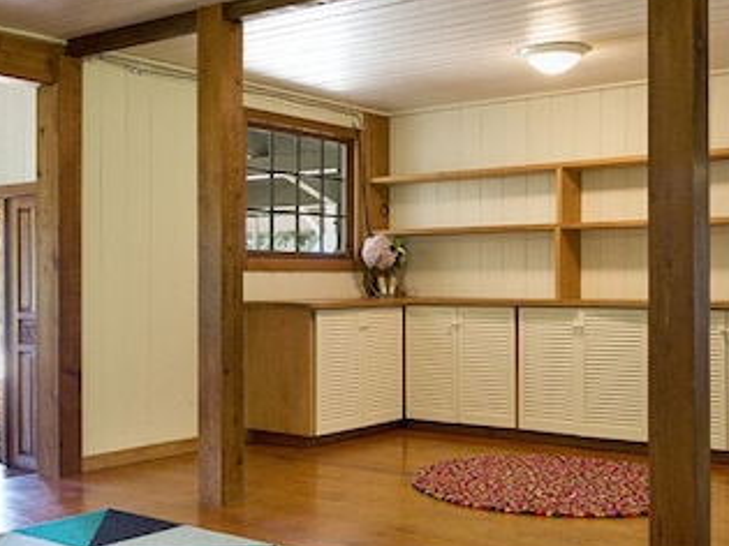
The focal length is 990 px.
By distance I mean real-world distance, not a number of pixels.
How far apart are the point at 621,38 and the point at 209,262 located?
2.76 metres

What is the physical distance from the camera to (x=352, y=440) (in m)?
6.96

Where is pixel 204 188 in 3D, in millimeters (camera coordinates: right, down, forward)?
(-801, -422, 4900)

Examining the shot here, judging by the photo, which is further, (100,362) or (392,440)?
(392,440)

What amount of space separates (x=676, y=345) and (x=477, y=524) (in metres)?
1.52

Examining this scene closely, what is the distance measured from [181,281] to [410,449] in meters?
1.90

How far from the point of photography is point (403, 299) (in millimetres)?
7551

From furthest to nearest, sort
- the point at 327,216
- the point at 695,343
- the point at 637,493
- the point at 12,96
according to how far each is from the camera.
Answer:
1. the point at 327,216
2. the point at 12,96
3. the point at 637,493
4. the point at 695,343

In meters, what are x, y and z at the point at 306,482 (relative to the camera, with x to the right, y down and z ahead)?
(-0.33, 1.18, 5.55)

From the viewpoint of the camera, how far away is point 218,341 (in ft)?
16.0

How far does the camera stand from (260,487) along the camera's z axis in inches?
213

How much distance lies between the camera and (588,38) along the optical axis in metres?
5.78

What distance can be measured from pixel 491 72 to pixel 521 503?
3097mm

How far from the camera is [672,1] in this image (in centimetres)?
350

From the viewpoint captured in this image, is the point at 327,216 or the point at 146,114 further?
the point at 327,216

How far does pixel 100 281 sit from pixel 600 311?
3.24 meters

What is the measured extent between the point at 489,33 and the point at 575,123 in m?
1.86

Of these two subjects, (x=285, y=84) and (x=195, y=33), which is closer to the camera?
(x=195, y=33)

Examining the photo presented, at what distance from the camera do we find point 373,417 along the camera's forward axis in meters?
7.20

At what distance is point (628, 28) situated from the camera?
18.3ft

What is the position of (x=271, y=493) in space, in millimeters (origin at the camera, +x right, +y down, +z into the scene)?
(-496, 1177, 5232)

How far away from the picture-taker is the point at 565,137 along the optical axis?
24.1 ft

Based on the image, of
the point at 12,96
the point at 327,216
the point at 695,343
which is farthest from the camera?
the point at 327,216
